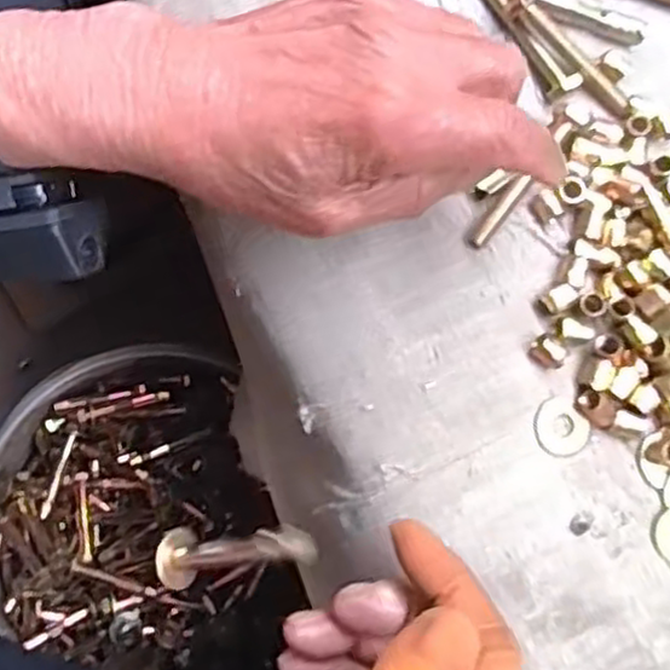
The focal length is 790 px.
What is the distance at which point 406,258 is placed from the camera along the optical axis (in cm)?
30.7

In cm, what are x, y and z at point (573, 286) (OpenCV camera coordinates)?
(8.9, -2.0, 31.1)

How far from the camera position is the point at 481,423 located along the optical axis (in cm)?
30.2

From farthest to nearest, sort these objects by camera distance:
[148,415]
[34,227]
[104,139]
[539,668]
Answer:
1. [148,415]
2. [539,668]
3. [34,227]
4. [104,139]

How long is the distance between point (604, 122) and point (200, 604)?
0.409 meters

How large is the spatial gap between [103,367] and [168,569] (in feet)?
0.887

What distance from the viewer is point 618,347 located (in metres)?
0.306

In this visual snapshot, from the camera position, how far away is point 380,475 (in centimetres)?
30.3

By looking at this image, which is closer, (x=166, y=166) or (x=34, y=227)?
(x=166, y=166)

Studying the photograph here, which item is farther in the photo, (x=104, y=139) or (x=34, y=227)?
(x=34, y=227)

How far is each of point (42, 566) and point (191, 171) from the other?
0.389 meters

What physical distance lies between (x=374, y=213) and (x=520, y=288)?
0.083 m

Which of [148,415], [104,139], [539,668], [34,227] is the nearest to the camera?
[104,139]

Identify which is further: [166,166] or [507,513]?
[507,513]

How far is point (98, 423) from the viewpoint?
0.563 metres

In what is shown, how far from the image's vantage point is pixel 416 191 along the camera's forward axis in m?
0.257

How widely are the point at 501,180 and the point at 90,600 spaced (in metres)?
0.433

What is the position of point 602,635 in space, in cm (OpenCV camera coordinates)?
(9.0, 10.0, 30.2)

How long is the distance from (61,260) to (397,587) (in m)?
0.160

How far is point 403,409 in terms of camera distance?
0.301 meters

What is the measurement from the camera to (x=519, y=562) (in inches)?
11.78

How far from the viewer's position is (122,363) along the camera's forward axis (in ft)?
1.864

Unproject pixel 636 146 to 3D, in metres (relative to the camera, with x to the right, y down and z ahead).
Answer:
(0.118, -0.076, 0.321)
